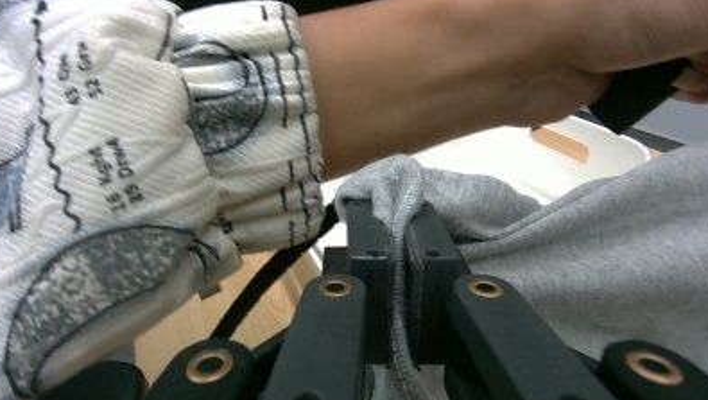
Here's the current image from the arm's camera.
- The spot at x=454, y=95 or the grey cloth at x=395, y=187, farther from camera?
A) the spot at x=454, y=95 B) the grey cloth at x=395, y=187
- A
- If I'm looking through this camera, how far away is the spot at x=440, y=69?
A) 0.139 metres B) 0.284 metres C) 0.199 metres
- A
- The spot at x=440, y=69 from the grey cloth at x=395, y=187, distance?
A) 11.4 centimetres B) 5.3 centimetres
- B
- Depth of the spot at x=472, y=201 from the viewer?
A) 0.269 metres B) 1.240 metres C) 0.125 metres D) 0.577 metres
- C
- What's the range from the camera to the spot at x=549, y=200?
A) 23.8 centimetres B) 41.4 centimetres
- B
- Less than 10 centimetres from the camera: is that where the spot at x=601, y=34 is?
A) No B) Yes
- A
